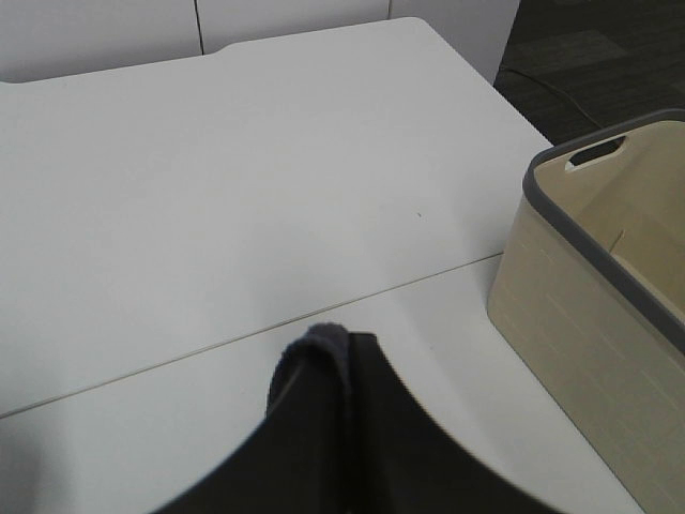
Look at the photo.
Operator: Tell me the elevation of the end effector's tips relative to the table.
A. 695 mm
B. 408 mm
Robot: B. 408 mm
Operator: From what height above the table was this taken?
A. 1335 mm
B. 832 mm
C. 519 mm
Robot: C. 519 mm
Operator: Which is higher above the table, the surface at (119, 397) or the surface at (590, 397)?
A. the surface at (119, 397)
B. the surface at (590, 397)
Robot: B. the surface at (590, 397)
